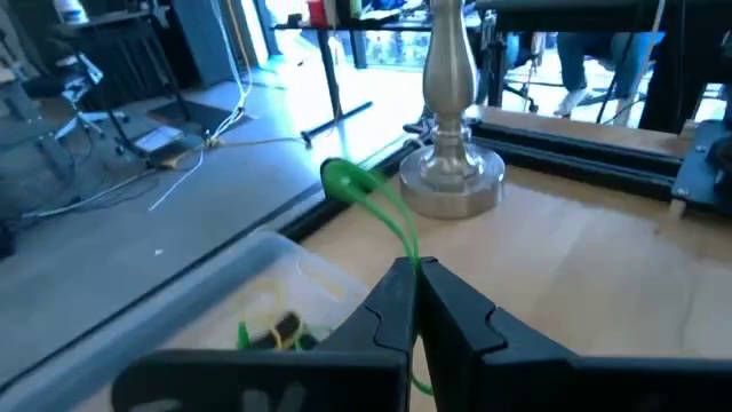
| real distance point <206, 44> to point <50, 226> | 8.6 ft |
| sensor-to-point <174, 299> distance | 1.1 ft |
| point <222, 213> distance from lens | 6.8 ft |
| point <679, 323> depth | 0.9 ft |
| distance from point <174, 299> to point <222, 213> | 6.1 ft |
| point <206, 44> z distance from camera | 13.2 ft |
